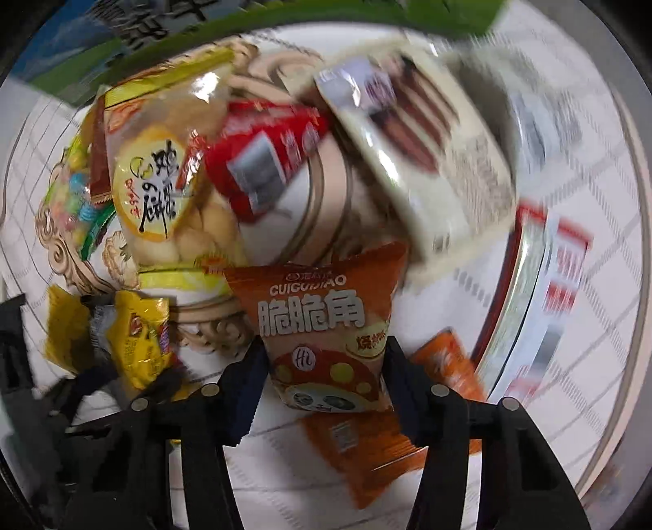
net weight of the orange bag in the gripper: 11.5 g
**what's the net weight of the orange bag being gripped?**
The orange bag's net weight is 11.5 g.

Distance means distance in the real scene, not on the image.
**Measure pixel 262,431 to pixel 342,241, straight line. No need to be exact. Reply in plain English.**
The straight-line distance between pixel 262,431 and pixel 342,241 is 0.14 metres.

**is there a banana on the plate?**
No, there's no banana in view, just packaged items.

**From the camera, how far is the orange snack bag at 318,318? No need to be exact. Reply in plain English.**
The camera depth at the orange snack bag at 318,318 is 0.09 metres.

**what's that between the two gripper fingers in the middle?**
It's an orange snack bag with white Chinese lettering and a cartoon face.

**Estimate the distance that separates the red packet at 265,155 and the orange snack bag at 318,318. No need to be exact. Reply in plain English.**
distance from the red packet at 265,155 to the orange snack bag at 318,318 is roughly 0.07 metres

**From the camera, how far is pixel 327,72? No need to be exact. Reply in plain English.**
The camera is separated from pixel 327,72 by 0.09 metres.

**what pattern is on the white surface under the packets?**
It has a criss-cross grid of thin grey lines.

